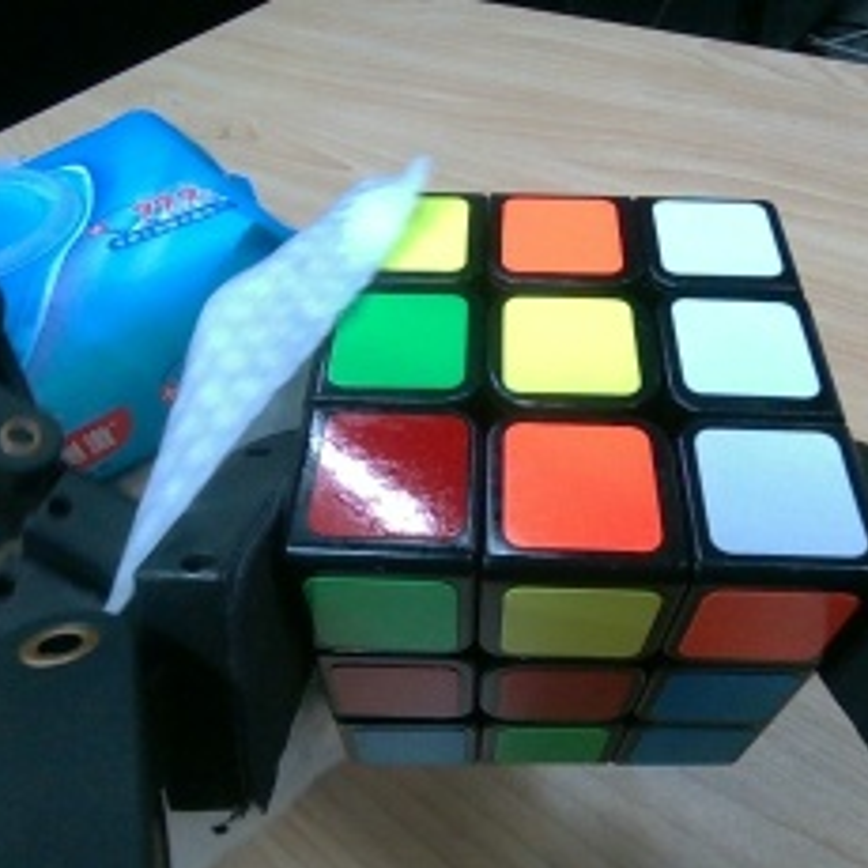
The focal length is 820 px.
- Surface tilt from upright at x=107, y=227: 88°
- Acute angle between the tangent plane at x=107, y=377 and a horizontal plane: 76°
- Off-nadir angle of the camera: 45°
